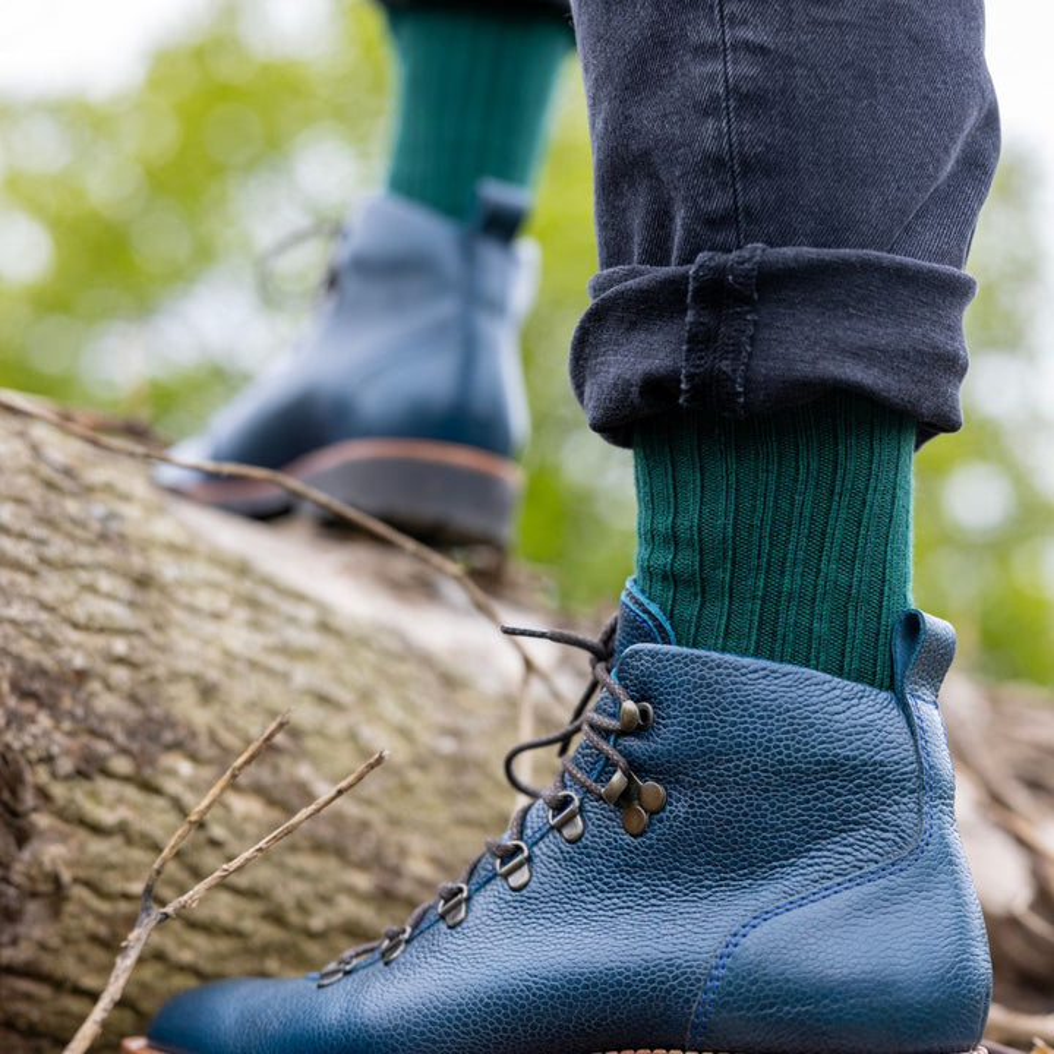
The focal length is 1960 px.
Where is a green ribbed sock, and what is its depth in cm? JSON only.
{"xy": [780, 532], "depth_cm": 60.1}
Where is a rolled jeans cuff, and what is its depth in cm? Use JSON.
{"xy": [773, 335], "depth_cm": 56.8}
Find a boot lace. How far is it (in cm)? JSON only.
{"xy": [552, 798], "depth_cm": 61.5}
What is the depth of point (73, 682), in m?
0.76
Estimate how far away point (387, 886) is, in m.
0.84
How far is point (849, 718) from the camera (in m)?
0.58
